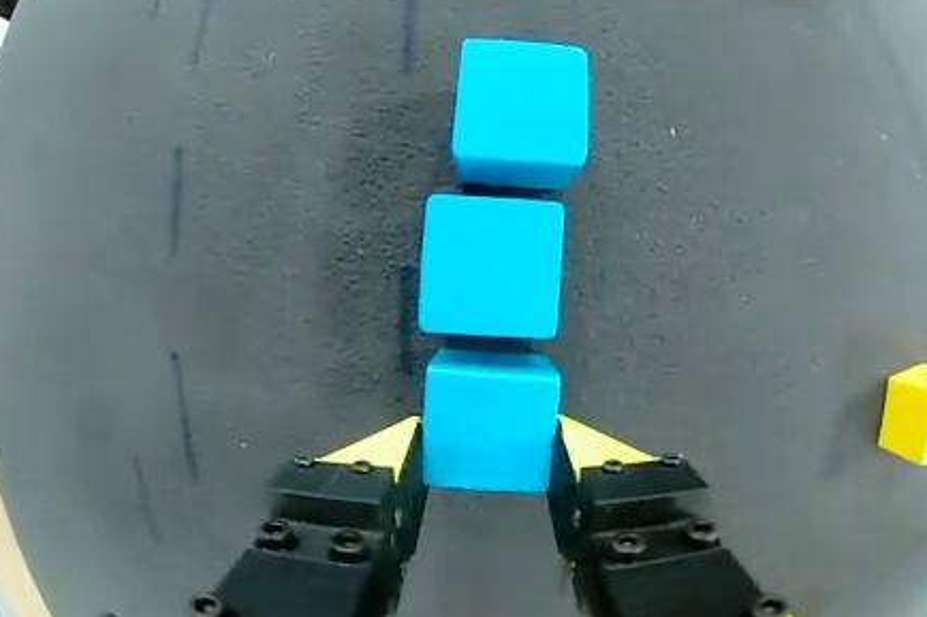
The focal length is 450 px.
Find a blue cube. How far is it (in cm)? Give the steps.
Location: (520, 135)
Edges: (455, 109), (589, 120)
Size in the image = √((589 − 455)² + (120 − 109)²) = 134 px
Actual size ≈ 3.0 cm
Distance from the camera = focal length × actual size ÷ size in the image = 450 × 3.0 ÷ 134 = 10.1 cm
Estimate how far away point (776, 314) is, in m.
0.123
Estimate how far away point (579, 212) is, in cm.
12.5
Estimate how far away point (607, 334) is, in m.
0.123
